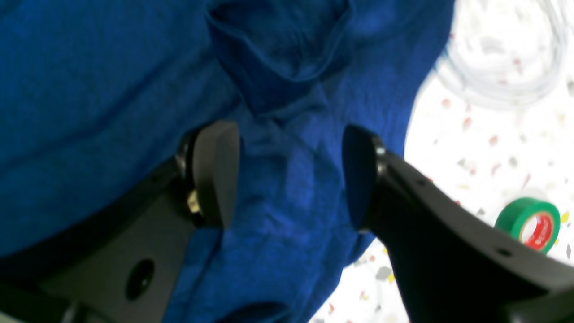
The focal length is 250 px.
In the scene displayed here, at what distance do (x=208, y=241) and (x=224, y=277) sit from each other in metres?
0.033

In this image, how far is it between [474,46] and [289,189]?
0.168m

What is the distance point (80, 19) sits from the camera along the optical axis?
0.149 m

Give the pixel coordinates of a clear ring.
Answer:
(502, 58)

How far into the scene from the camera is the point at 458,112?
0.183 metres

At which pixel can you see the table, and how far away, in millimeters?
(484,147), 190 millimeters

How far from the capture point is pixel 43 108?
0.156 metres

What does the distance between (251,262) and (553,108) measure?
26.4cm

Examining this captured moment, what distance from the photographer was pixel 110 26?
0.494 feet

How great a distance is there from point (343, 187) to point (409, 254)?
11.4 cm

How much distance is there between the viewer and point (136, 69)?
157 mm

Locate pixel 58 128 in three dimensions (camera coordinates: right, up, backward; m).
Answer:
(-0.149, 0.021, -0.159)

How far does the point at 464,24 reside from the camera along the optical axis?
172 millimetres

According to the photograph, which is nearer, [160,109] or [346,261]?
[160,109]

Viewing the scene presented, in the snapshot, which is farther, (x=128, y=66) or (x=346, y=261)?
(x=346, y=261)

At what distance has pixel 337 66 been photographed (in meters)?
0.170

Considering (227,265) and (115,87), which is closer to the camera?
(115,87)

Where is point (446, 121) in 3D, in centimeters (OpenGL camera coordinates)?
(12.0, 3.0, -18.4)

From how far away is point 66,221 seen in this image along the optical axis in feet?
0.555

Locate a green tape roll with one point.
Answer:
(533, 224)
